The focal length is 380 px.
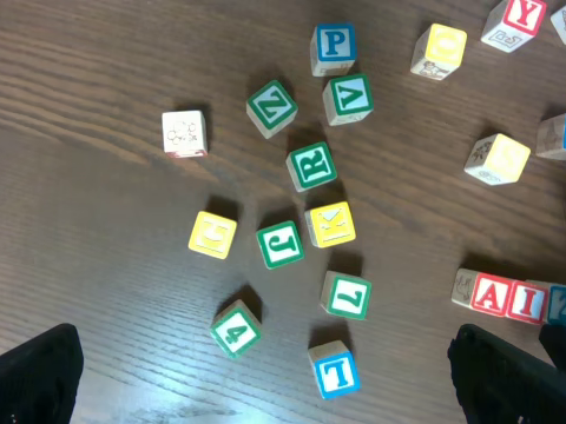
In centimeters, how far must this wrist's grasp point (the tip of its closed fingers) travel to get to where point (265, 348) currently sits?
23.6

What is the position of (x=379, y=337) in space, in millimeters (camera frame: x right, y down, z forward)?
(80, 106, 326)

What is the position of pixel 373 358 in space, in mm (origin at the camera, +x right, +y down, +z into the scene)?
(75, 123, 325)

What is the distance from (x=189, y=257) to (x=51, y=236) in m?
0.115

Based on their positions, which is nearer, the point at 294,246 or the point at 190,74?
the point at 294,246

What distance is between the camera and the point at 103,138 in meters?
0.311

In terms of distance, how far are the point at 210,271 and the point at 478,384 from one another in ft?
0.830

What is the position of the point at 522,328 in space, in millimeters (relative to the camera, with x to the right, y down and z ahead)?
(205, 100, 337)

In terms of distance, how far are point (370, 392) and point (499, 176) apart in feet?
0.673

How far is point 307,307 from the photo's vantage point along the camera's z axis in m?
0.321

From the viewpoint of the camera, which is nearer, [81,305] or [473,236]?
[81,305]

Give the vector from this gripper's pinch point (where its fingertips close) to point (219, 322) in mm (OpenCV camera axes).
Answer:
(-42, 49, 191)

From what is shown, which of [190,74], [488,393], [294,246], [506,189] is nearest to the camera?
[488,393]

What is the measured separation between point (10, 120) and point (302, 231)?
0.261 meters

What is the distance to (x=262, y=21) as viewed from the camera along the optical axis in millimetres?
326

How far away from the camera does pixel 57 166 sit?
12.08 inches

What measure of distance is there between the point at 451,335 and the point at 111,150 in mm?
326

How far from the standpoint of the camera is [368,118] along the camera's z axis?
0.331 metres

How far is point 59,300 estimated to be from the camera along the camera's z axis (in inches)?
11.94

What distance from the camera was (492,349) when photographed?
0.082 meters

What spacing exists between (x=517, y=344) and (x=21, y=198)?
435mm

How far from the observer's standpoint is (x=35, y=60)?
30.8cm

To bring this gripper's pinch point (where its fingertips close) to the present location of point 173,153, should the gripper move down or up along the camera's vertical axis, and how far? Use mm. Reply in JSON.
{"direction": "up", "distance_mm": 79}

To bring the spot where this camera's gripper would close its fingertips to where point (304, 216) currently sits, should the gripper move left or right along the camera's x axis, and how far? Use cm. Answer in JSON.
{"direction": "right", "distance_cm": 2.4}

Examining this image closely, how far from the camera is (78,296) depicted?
30.5 cm

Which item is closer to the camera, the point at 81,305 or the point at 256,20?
the point at 81,305

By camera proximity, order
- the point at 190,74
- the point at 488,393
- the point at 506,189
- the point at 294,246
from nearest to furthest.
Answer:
1. the point at 488,393
2. the point at 294,246
3. the point at 190,74
4. the point at 506,189
